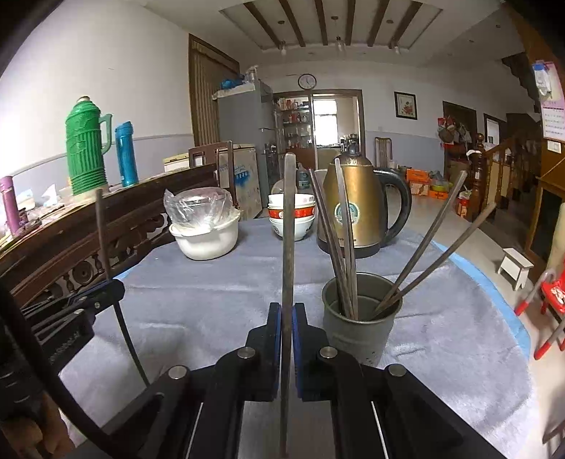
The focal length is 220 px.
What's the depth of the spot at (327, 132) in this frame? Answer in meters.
4.419 meters
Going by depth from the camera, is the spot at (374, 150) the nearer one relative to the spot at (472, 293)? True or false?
false
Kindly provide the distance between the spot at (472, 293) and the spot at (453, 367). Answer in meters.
0.173 meters
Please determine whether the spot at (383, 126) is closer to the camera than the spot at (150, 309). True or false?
false
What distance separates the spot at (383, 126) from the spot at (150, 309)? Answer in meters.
4.741 meters
